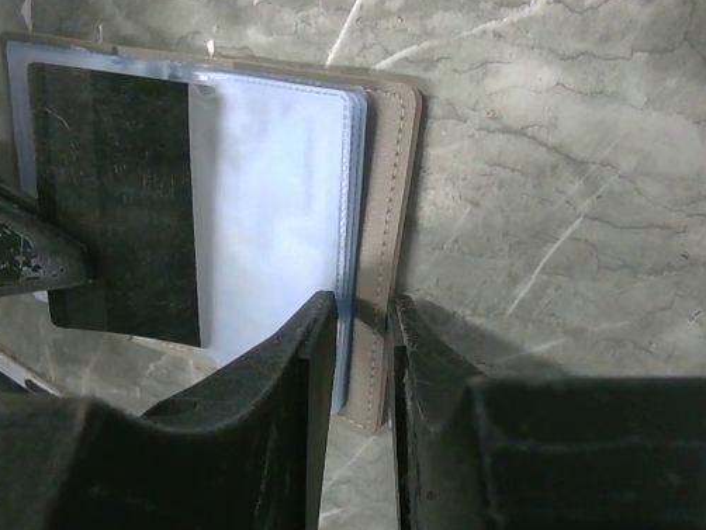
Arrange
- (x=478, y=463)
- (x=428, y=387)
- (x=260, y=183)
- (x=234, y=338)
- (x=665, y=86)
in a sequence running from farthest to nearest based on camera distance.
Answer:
(x=234, y=338)
(x=260, y=183)
(x=665, y=86)
(x=428, y=387)
(x=478, y=463)

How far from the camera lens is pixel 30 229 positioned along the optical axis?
0.547 ft

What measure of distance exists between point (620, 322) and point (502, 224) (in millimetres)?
36

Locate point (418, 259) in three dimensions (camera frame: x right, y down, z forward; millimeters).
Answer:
(18, -2, 149)

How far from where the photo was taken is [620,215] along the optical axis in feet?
0.394

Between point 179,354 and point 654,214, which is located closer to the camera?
point 654,214

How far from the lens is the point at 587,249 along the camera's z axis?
0.414 ft

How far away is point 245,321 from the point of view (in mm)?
177

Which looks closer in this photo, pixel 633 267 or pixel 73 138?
pixel 633 267

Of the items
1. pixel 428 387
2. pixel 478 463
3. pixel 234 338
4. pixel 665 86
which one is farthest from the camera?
pixel 234 338

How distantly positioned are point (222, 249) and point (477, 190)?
3.11 inches

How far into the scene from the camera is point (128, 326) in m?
0.192

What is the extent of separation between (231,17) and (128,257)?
81mm

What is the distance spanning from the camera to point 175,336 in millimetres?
190

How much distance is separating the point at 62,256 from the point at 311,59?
0.321ft

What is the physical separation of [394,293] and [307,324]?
4.1 centimetres

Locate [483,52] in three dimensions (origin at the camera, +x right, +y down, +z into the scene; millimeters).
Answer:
(30, -49, 124)

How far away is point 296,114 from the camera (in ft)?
0.466

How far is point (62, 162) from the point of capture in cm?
17.4

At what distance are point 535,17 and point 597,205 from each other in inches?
1.74

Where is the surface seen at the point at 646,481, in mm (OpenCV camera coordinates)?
(16, 12, 30)

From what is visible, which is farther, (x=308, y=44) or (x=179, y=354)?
(x=179, y=354)

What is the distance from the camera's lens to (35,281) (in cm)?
17.2
